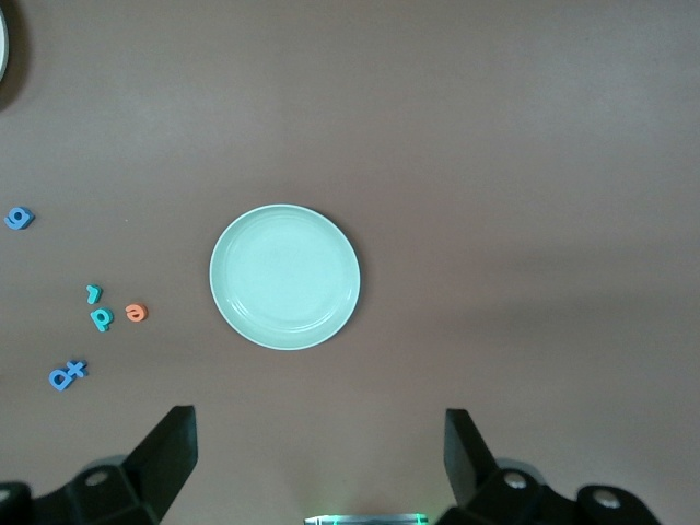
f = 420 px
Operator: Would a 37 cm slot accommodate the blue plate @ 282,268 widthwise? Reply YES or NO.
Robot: YES
